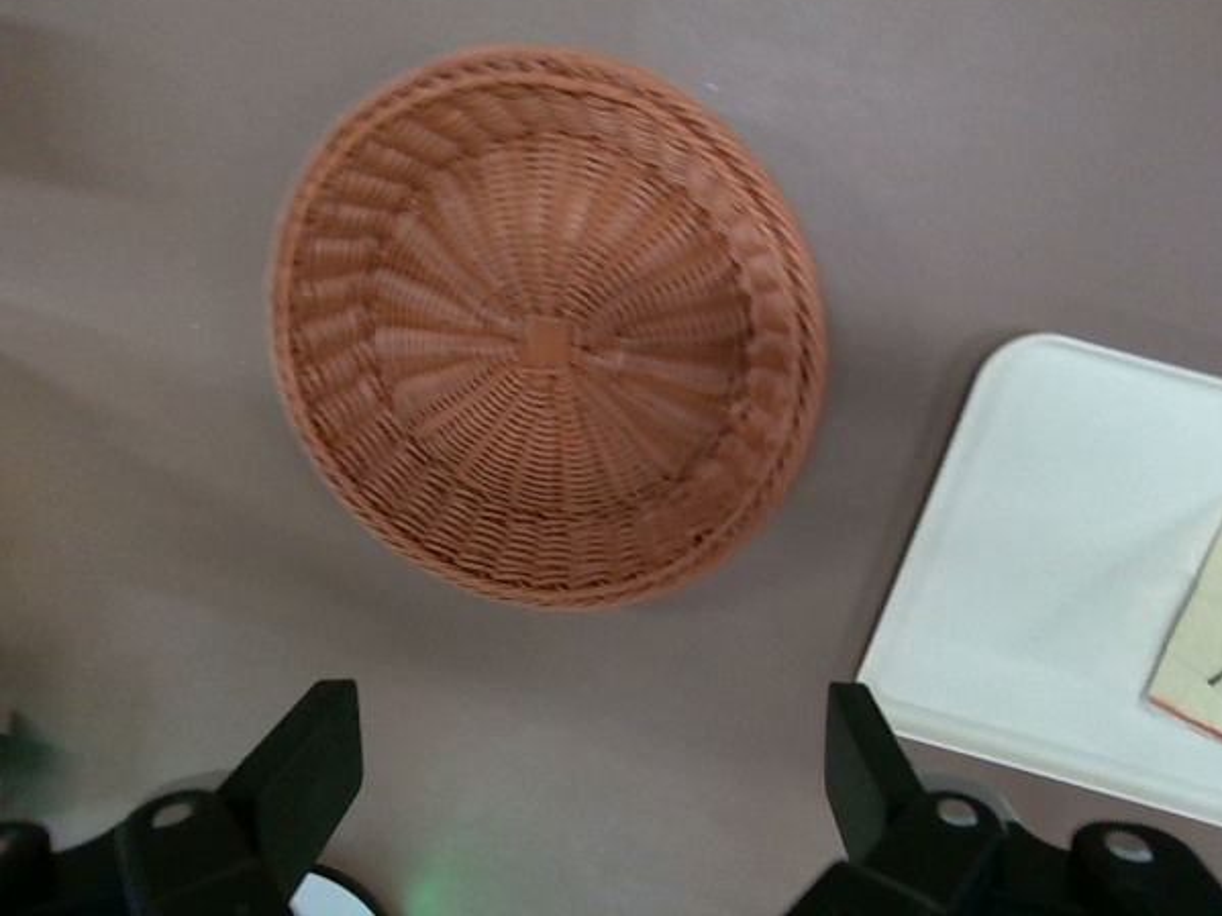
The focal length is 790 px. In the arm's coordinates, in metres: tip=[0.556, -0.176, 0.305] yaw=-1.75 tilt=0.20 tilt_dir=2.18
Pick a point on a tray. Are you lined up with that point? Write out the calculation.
Tray: at (1041, 549)
Going straight down, the gripper lands at: (706, 374)
Gap right in the picture: about 0.195 m
Gap up in the picture: about -0.104 m
Picture right, in the arm's axes = (cos(yaw), sin(yaw)) = (cos(-1.75), sin(-1.75)) = (-0.178, -0.984)
Picture up, in the arm's axes = (-sin(yaw), cos(yaw)) = (0.984, -0.178)
Move = gap right * picture right + gap up * picture up = 0.195 * (-0.178, -0.984) + (-0.104) * (0.984, -0.178) = (-0.137, -0.173) m
New position = tip + move = (0.556, -0.176) + (-0.137, -0.173) = (0.419, -0.349) m
Length of the move = sqrt((-0.137)^2 + (-0.173)^2) = 0.221 m
Lined up (within 0.02 m)? 0.221 >= 0.02, so no
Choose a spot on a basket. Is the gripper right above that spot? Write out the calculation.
Basket: at (541, 335)
Going straight down, the gripper lands at: (706, 374)
Gap right in the picture: about -0.092 m
Gap up in the picture: about 0.021 m
Picture right, in the arm's axes = (cos(yaw), sin(yaw)) = (cos(-1.75), sin(-1.75)) = (-0.178, -0.984)
Picture up, in the arm's axes = (-sin(yaw), cos(yaw)) = (0.984, -0.178)
Move = gap right * picture right + gap up * picture up = -0.092 * (-0.178, -0.984) + 0.021 * (0.984, -0.178) = (0.037, 0.087) m
New position = tip + move = (0.556, -0.176) + (0.037, 0.087) = (0.593, -0.089) m
Length of the move = sqrt(0.037^2 + 0.087^2) = 0.095 m
Lined up (within 0.02 m)? 0.095 >= 0.02, so no
